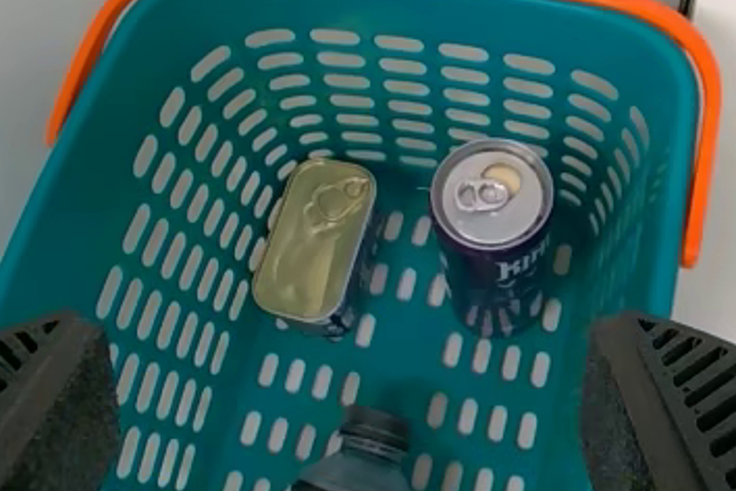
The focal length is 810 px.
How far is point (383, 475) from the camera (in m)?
0.427
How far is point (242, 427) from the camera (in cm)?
50.3
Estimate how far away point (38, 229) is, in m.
0.337
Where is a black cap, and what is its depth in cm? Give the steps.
Location: (377, 427)
Edge pixels: (345, 419), (407, 436)
Apparent span = sqrt((407 - 345)^2 + (436 - 419)^2) = 64 px
Real span ≈ 3.5 cm
Depth = focal length * real span / apparent span = 810 * 3.5 / 64 = 44.3 cm
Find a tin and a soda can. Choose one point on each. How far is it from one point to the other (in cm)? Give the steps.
Tin: at (312, 271), depth ≈ 47.7 cm
Soda can: at (493, 184), depth ≈ 36.7 cm
Difference across the image ≈ 10.3 cm
Depth difference = 47.7 - 36.7 = 11.0 cm
Total distance = sqrt(difference across the image^2 + depth difference^2) = sqrt(10.3^2 + 11.0^2) = 15.1 cm
